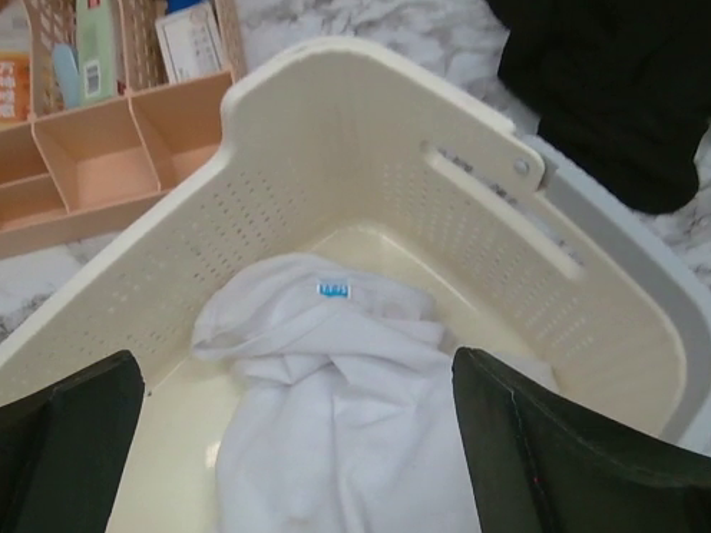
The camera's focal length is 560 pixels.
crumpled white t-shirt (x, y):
[333, 470]
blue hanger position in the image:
not in the image
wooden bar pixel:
wooden bar not found
